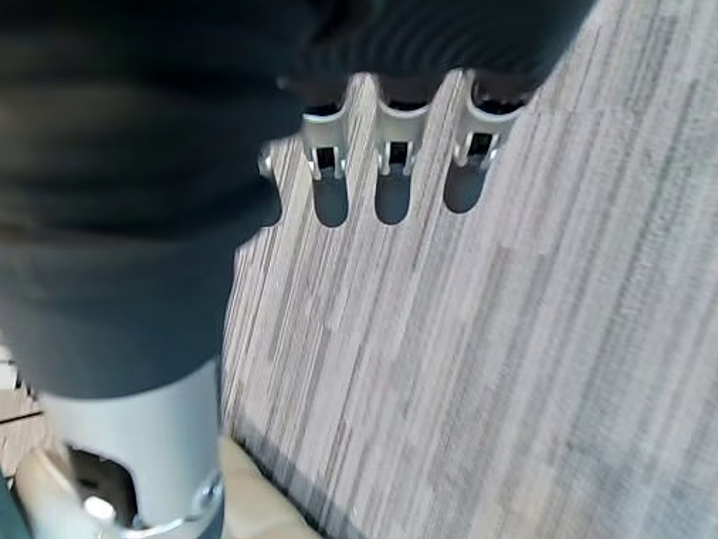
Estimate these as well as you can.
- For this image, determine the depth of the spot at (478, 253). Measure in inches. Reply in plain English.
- About 28.1 in.
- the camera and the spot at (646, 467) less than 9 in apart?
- No
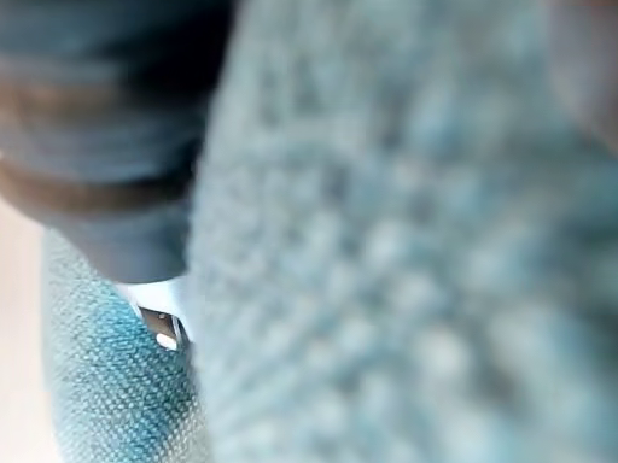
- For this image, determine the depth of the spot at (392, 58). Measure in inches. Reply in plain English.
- About 1.7 in.
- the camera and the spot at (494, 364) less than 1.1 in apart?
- No
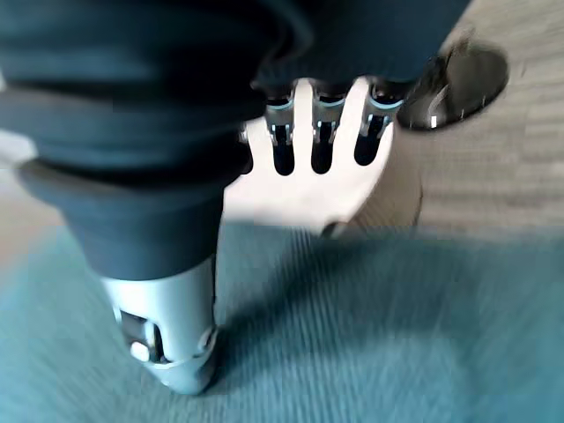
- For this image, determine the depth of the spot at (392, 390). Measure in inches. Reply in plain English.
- About 3.2 in.
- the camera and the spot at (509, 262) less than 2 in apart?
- No
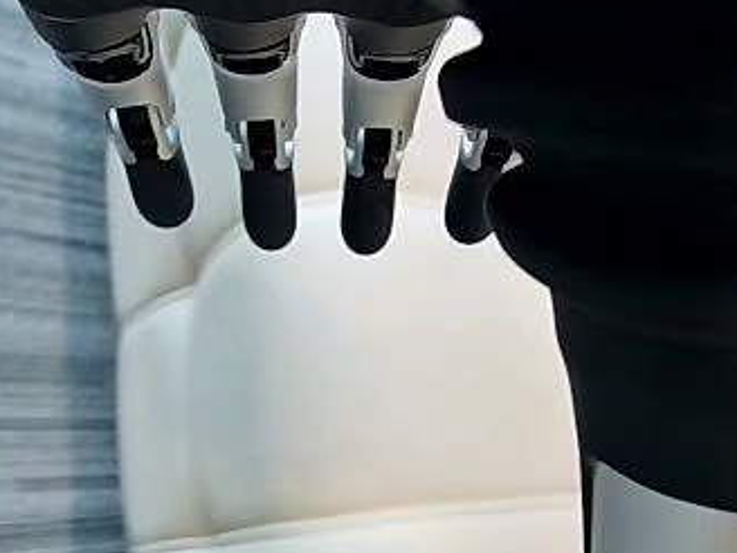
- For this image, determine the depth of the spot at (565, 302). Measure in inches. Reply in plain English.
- About 2.5 in.
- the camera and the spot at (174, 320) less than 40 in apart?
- Yes
